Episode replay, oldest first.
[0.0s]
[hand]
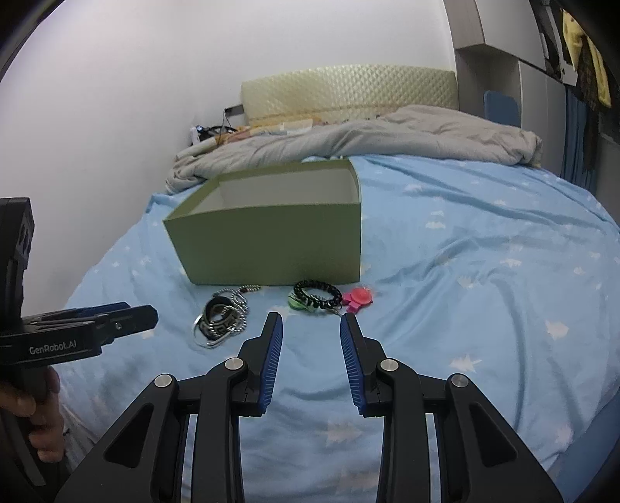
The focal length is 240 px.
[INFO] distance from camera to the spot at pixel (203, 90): 154.4 centimetres.
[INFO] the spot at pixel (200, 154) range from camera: 150.7 centimetres.
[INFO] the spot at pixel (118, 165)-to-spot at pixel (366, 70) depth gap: 44.5 centimetres.
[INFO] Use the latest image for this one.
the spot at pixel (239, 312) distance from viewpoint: 26.0 centimetres.
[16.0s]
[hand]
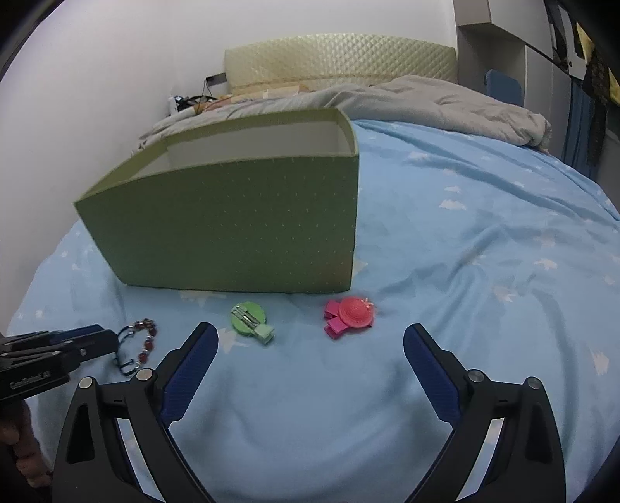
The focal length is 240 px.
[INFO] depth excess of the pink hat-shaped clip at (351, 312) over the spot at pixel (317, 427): 5.0 centimetres.
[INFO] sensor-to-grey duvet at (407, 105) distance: 55.1 centimetres.
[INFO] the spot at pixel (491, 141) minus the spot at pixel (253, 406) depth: 37.9 centimetres.
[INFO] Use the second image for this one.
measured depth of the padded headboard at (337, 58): 122.5 centimetres.
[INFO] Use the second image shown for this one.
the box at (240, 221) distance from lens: 14.4 centimetres.
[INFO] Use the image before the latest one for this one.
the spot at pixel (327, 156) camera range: 77.9 centimetres.
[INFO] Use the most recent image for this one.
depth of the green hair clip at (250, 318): 15.9 centimetres.
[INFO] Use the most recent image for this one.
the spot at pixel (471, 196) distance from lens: 26.8 centimetres.
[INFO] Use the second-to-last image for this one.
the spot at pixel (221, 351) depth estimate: 22.9 centimetres.
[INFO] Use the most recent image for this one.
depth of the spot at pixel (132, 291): 20.0 centimetres.
